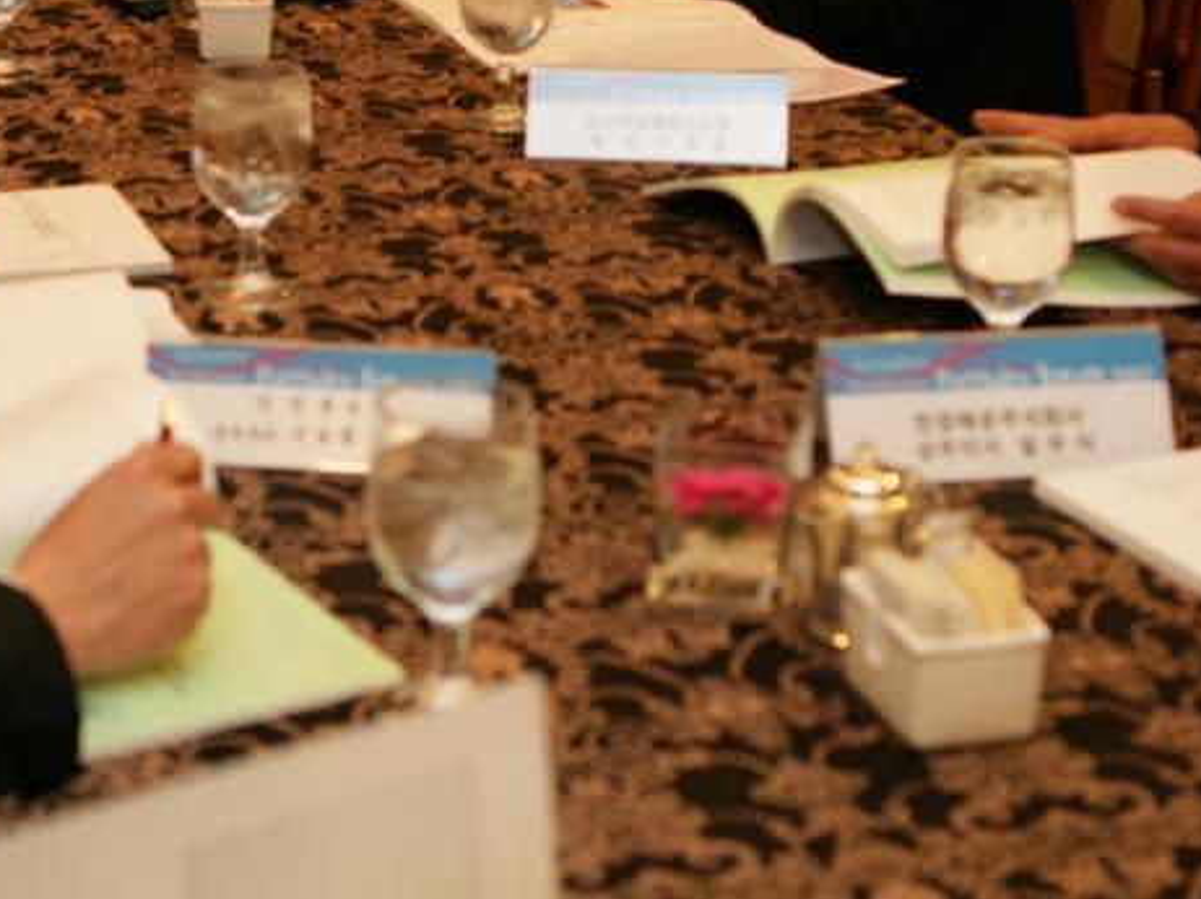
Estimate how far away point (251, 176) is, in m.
2.020
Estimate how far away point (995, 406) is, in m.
1.710
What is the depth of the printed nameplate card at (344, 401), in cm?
172.9
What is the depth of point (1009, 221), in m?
1.862
